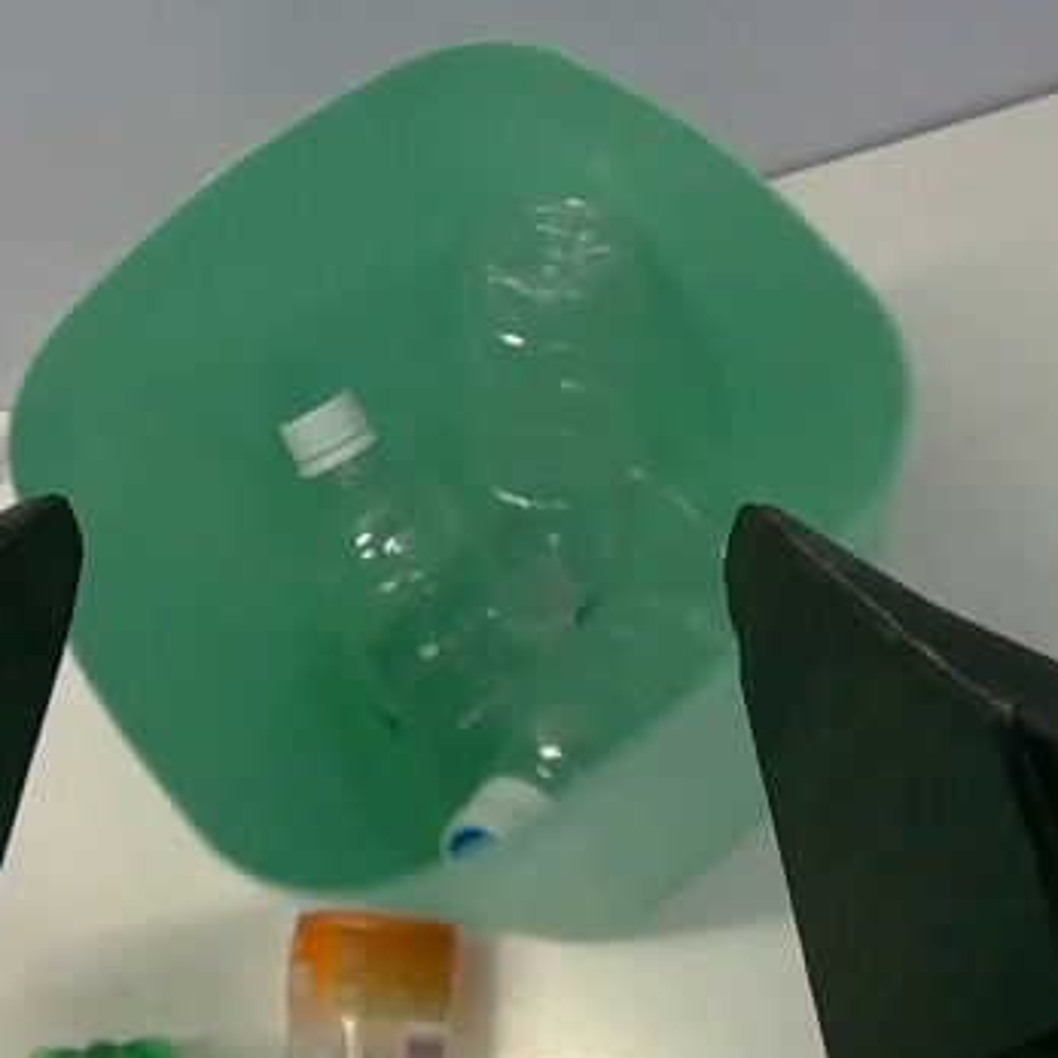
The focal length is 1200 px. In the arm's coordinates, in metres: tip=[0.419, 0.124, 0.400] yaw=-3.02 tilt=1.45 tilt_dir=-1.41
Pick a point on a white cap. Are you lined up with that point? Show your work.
White cap: pixel (324, 434)
Going straight down, the gripper lands at: (745, 943)
Error right in the image ≈ -0.110 m
Error up in the image ≈ 0.150 m
Image right, in the arm's axes = (cos(yaw), sin(yaw)) = (cos(-3.02), sin(-3.02)) = (-0.993, -0.121)
Image up, in the arm's axes = (-sin(yaw), cos(yaw)) = (0.121, -0.993)
Move = error right × image right + error up × image up = -0.110 × (-0.993, -0.121) + 0.150 × (0.121, -0.993) = (0.127, -0.136) m
Goal = tip + move = (0.419, 0.124) + (0.127, -0.136) = (0.546, -0.012) m
Length of the move = √(0.127² + (-0.136)²) = 0.186 m
Lined up (within 0.02 m)? 0.186 ≥ 0.02, so no
